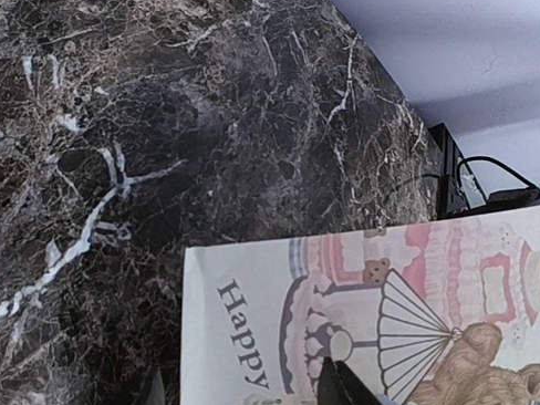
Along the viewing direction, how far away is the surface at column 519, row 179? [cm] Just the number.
62.7
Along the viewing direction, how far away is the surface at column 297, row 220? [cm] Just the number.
29.6
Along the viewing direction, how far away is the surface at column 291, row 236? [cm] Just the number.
28.7
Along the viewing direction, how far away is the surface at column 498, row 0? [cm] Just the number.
42.4
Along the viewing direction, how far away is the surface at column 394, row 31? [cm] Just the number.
52.5
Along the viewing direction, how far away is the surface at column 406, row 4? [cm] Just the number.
48.6
